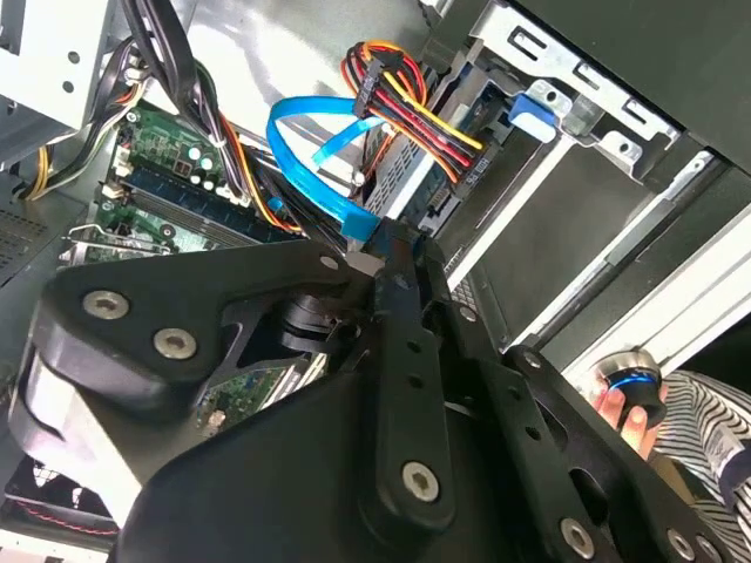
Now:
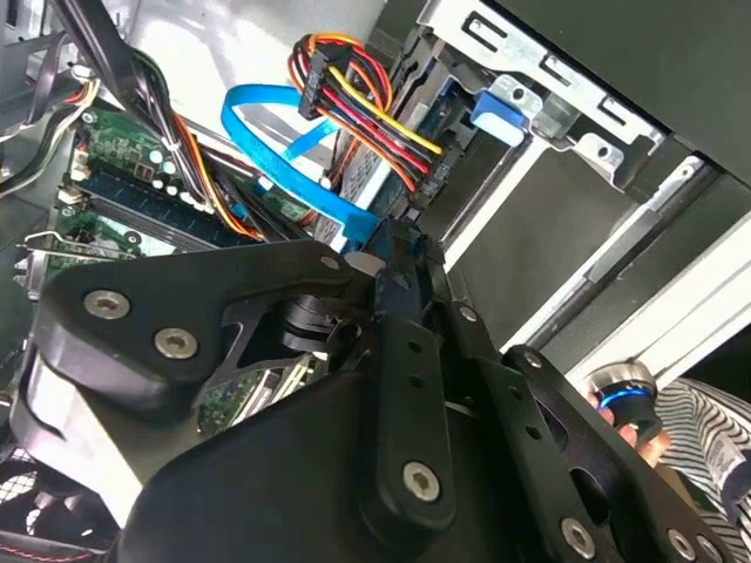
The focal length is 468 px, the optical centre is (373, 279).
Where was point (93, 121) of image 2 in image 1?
[136, 120]
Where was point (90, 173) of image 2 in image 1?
[133, 168]
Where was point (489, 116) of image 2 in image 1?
[527, 116]
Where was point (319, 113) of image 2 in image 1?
[371, 113]
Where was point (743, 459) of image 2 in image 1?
[742, 447]
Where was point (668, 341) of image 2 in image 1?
[672, 331]
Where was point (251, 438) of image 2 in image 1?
on the gripper
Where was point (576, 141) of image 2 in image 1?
[600, 138]
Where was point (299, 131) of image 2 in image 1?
[332, 132]
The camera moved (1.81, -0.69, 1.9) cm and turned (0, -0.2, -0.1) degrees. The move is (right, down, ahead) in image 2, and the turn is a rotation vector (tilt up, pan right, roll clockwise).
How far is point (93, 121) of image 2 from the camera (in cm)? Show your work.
Match in image 1: (136, 120)
Lens distortion: small
With the camera's turn undone = (136, 120) rotated by (0, 0.2, 0.1) degrees = (138, 120)
Disparity in x = 138 − 93 = 45 px
Pixels from centre = 138 − 373 = -235 px
Depth = (focal length × move right − pixels from centre × move ahead) ÷ disparity = (468 × 1.81 − (-235) × 1.9) ÷ 45 = (847.08 − (-446.5)) ÷ 45 = 1293.58 ÷ 45 = 28.7 cm
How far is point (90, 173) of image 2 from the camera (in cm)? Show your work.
Match in image 1: (133, 168)
Lens distortion: small
With the camera's turn undone = (133, 168) rotated by (0, 0.2, 0.1) degrees = (135, 168)
Disparity in x = 135 − 90 = 45 px
Pixels from centre = 135 − 373 = -238 px
Depth = (focal length × move right − pixels from centre × move ahead) ÷ disparity = (468 × 1.81 − (-238) × 1.9) ÷ 45 = (847.08 − (-452.2)) ÷ 45 = 1299.28 ÷ 45 = 28.9 cm
